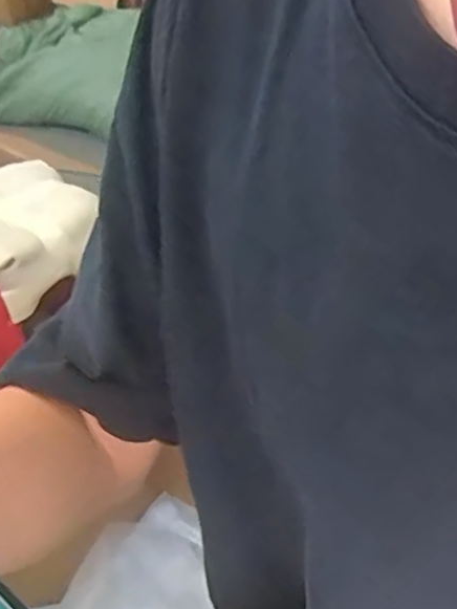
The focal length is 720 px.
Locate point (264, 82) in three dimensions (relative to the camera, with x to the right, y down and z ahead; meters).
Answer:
(0.013, -0.076, 0.276)

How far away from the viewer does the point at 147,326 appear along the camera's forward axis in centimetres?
33.7

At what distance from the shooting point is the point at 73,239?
137.1 centimetres

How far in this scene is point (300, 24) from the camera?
0.866 ft

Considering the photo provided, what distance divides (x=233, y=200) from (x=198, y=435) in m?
0.12

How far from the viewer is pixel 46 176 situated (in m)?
1.46

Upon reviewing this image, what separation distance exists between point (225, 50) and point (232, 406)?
0.15 metres

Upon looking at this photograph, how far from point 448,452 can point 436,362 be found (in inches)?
1.38

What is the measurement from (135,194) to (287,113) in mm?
87

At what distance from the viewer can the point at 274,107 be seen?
0.27 m

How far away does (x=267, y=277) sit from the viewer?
0.930ft

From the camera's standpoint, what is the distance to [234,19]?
285 mm

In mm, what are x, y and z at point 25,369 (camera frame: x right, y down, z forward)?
(-100, 33, 354)

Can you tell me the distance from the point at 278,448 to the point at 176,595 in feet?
3.06

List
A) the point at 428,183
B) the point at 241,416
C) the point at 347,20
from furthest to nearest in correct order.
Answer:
the point at 241,416
the point at 347,20
the point at 428,183

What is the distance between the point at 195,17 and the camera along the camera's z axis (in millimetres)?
295

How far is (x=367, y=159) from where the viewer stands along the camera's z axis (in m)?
0.24

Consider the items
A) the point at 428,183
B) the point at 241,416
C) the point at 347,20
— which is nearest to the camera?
the point at 428,183

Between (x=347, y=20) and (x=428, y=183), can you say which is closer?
(x=428, y=183)

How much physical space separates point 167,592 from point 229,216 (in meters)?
1.00

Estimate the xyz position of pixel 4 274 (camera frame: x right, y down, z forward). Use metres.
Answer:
(-0.388, -0.046, 1.280)
